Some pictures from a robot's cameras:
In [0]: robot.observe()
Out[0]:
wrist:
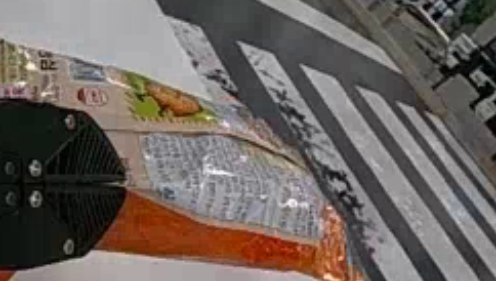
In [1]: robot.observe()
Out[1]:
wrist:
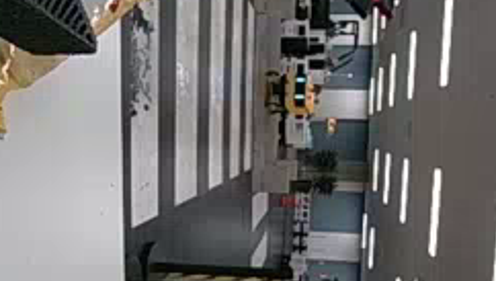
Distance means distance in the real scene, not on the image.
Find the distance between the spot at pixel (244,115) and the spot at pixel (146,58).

Estimated: 10.6 ft.

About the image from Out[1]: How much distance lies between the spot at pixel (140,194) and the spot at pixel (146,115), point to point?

Around 1.5 ft.

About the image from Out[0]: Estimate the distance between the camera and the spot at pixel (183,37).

Looks like 8.4 ft.

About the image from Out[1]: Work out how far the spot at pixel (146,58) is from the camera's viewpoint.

Somewhere near 8.7 ft.

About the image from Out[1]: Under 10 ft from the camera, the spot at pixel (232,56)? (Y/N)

N

